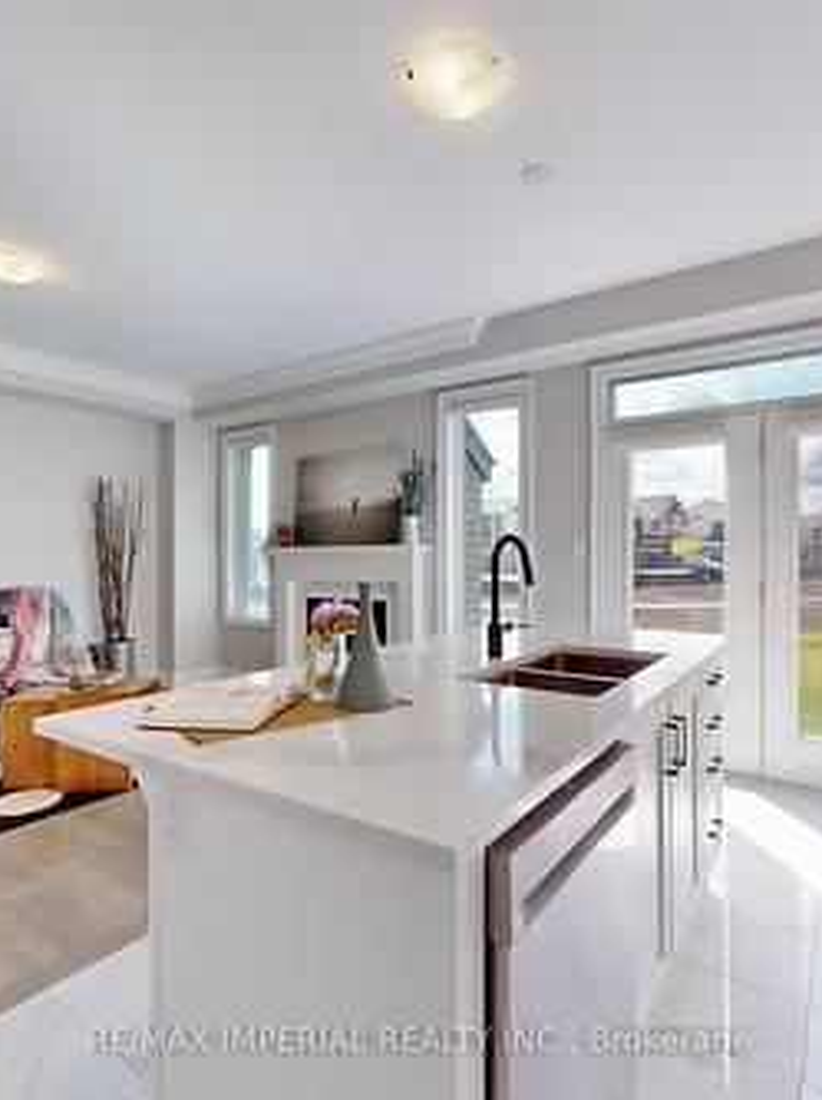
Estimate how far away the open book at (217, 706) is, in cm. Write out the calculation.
Edge pixels: (143, 712), (288, 707)
Real size ≈ 31.4 cm
Size in pixels = √((288 - 143)² + (712 - 707)²) = 145 px
Focal length ≈ 660 px
Distance = focal length · real size / size in pixels = 660 · 31.4 / 145 = 142.9 cm
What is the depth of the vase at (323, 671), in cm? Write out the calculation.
Edge pixels: (326, 636), (324, 698)
Real size ≈ 15.7 cm
Size in pixels = √((326 - 324)² + (698 - 636)²) = 62 px
Distance = focal length · real size / size in pixels = 660 · 15.7 / 62 = 167.1 cm
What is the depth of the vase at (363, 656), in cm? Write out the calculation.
Edge pixels: (359, 583), (387, 709)
Real size ≈ 29.0 cm
Size in pixels = √((387 - 359)² + (709 - 583)²) = 129 px
Distance = focal length · real size / size in pixels = 660 · 29.0 / 129 = 148.4 cm
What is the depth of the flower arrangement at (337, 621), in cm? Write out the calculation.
Edge pixels: (310, 618), (359, 618)
Real size ≈ 12.9 cm
Size in pixels = 359 - 310 = 49 px
Distance = focal length · real size / size in pixels = 660 · 12.9 / 49 = 173.8 cm
